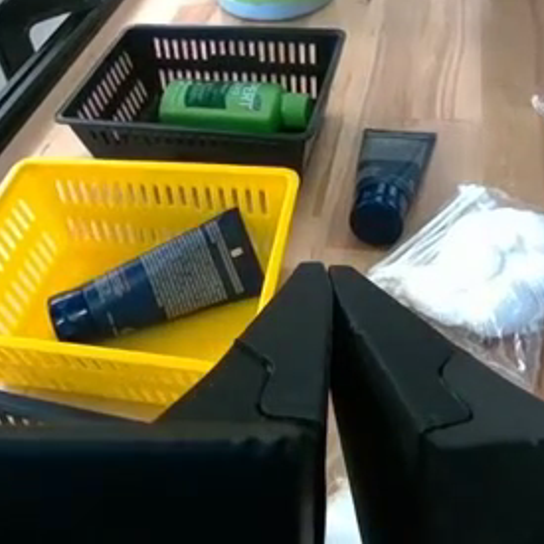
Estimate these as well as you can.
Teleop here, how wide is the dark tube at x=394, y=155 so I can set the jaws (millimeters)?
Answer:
approx. 33 millimeters
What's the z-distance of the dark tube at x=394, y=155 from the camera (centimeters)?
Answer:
approx. 37.4 centimeters
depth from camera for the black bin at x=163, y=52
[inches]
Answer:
approx. 17.6 inches
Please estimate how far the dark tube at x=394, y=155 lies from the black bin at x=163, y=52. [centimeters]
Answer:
approx. 18.1 centimeters
